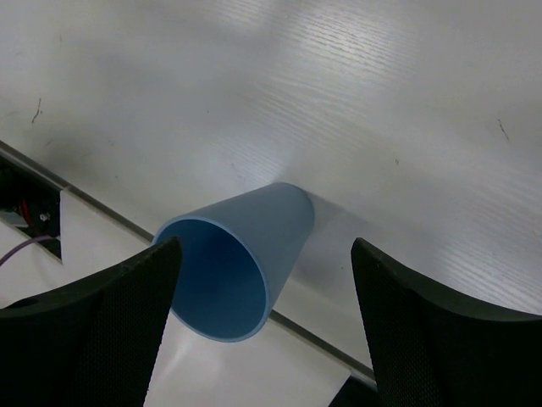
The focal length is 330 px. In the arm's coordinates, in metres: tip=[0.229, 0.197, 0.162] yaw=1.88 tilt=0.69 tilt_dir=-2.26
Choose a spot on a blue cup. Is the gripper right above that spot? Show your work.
Blue cup: pixel (241, 242)
Spot straight below the gripper: (345, 175)
Error right in the picture ≈ -0.026 m
Error up in the picture ≈ -0.013 m
Picture right, in the arm's axes = (cos(yaw), sin(yaw)) = (cos(1.88), sin(1.88)) = (-0.304, 0.953)
Picture up, in the arm's axes = (-sin(yaw), cos(yaw)) = (-0.953, -0.304)
Move = error right * picture right + error up * picture up = -0.026 * (-0.304, 0.953) + (-0.013) * (-0.953, -0.304) = (0.020, -0.021) m
Goal = tip + move = (0.229, 0.197) + (0.020, -0.021) = (0.249, 0.176) m
Length of the move = sqrt(0.020^2 + (-0.021)^2) = 0.029 m
Lined up (within 0.02 m)? 0.029 >= 0.02, so no
